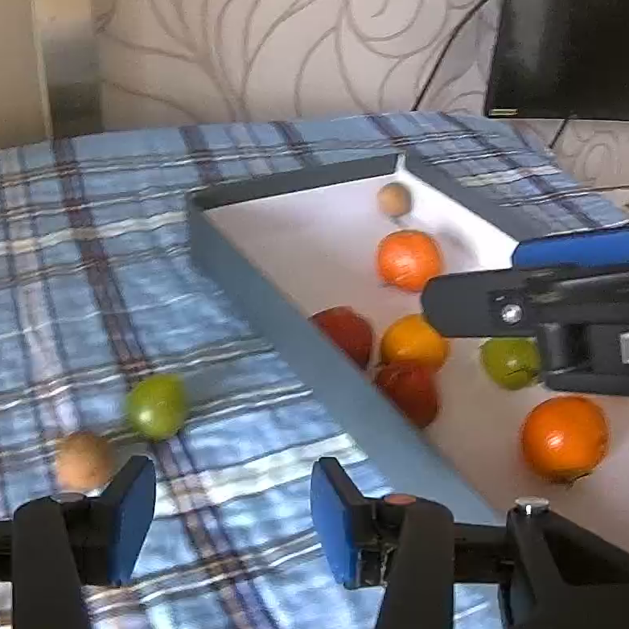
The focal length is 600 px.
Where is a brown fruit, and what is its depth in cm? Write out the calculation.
Pixel: (85, 466)
Opposite edges: (55, 461), (112, 461)
Apparent size = 112 - 55 = 57 px
Physical size ≈ 2.3 cm
Depth = focal length × physical size / apparent size = 600 × 2.3 / 57 = 24.2 cm
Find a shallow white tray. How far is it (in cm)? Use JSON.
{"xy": [314, 241], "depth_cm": 37.6}
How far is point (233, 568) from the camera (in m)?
0.21
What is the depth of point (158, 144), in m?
0.47
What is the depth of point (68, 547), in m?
0.09
